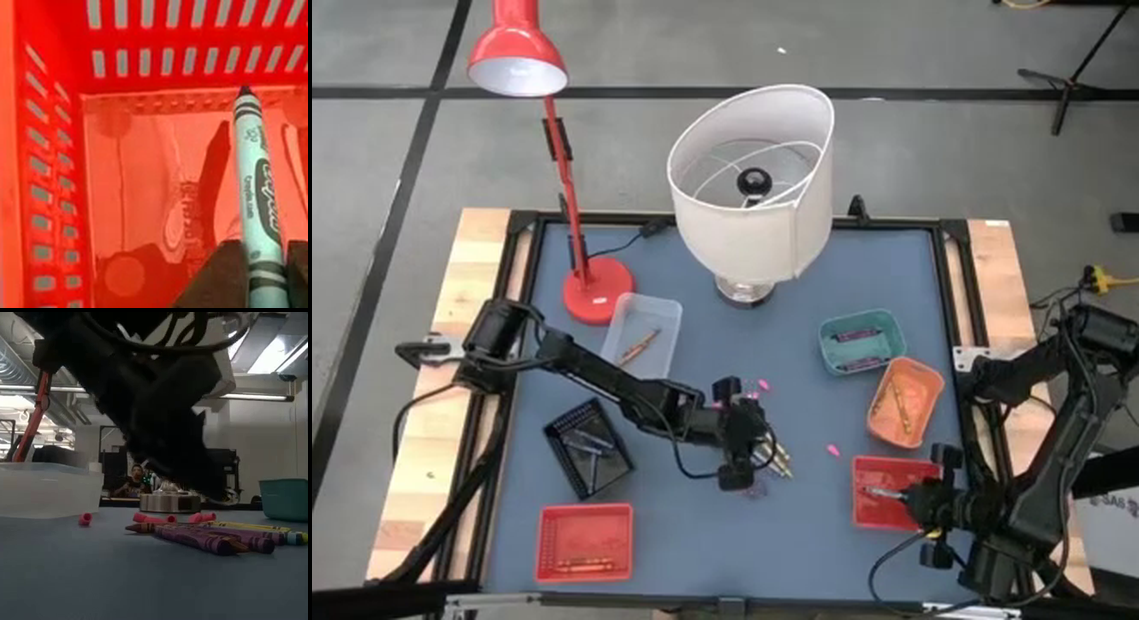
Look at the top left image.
farther from camera: pixel (x=157, y=251) than the red basket near (x=40, y=168)? -> Yep.
What's the camera's distance to the blue crayon near (x=257, y=220), in centimeters? No need to be exact. -> 11 cm.
the camera and pixel (x=105, y=88) more than 30 cm apart? -> Nope.
Pixel (x=142, y=238) vs pixel (x=51, y=283), which is nearer the lens? -> Pixel (x=51, y=283).
I need the depth offset of pixel (x=299, y=220) relative to pixel (x=48, y=74), please. (in centimeters) No need to be exact. -> 3 cm.
